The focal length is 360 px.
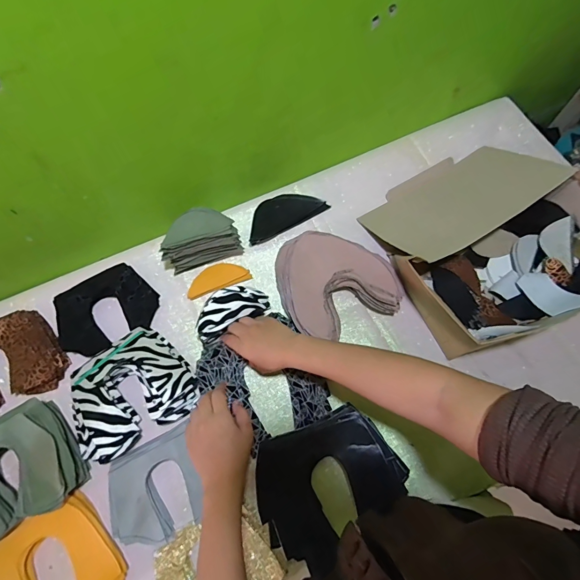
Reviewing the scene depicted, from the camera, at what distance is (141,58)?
0.397 meters

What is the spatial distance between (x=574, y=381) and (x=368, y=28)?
0.612m

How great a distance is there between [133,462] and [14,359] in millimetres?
260

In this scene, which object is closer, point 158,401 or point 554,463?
point 554,463

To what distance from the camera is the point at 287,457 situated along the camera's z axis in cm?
49.0

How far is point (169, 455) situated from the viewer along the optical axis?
501 mm

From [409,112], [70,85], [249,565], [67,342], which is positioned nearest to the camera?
[70,85]

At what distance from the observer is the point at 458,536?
261 millimetres

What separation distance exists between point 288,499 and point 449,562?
0.918 ft

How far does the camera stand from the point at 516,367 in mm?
574

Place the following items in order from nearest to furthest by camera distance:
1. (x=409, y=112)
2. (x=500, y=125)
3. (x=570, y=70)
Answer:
(x=409, y=112) → (x=500, y=125) → (x=570, y=70)

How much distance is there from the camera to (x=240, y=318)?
55.5 centimetres

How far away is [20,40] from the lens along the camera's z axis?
13.22 inches

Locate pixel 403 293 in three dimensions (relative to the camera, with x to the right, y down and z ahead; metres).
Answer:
(0.193, 0.006, 0.605)

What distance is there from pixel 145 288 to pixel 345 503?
0.455 metres

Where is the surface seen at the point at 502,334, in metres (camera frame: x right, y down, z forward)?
(0.301, 0.063, 0.503)

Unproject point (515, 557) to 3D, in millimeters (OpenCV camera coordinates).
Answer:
(140, 166, 222)

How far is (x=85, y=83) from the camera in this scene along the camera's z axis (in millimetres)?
392

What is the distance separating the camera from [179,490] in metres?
0.521

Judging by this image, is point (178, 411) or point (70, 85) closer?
point (70, 85)

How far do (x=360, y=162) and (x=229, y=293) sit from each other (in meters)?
0.375

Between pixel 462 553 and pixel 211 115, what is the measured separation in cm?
54.3
